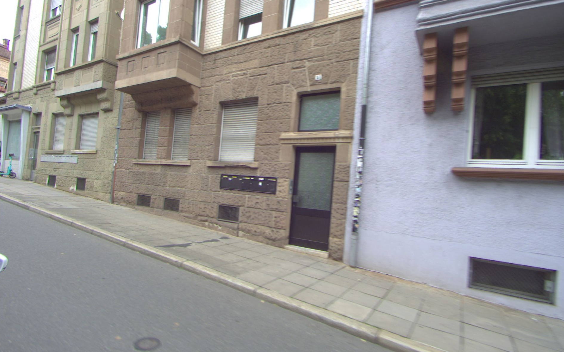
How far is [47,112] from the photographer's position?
14.3 meters

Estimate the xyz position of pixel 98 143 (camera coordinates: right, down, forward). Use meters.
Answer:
(-7.20, -1.22, 11.58)

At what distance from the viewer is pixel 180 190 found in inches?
349

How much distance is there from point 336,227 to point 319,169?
4.49 ft

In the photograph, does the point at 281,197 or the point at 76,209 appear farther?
the point at 76,209

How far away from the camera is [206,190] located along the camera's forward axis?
8284 millimetres

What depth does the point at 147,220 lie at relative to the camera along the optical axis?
26.7ft

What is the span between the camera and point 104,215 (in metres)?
8.23

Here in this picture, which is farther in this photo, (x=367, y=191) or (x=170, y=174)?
(x=170, y=174)

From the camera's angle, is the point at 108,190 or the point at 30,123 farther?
the point at 30,123

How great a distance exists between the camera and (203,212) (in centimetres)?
825

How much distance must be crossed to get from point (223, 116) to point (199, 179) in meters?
1.88

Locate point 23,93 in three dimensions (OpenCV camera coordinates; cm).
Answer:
(-1392, -426, 1601)

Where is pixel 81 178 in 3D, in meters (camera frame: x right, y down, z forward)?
(-8.32, 0.09, 12.21)

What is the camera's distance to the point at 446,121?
534 centimetres

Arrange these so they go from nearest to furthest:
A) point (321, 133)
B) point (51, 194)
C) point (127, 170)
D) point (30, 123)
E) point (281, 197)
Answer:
point (321, 133) < point (281, 197) < point (127, 170) < point (51, 194) < point (30, 123)

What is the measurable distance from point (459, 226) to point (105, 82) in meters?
12.0

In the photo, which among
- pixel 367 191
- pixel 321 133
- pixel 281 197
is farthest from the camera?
pixel 281 197

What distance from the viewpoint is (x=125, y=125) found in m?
10.7

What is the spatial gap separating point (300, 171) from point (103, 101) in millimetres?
8848

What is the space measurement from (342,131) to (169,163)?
18.7 feet

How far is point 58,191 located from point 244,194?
9.77m

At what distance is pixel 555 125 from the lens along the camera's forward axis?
501 cm
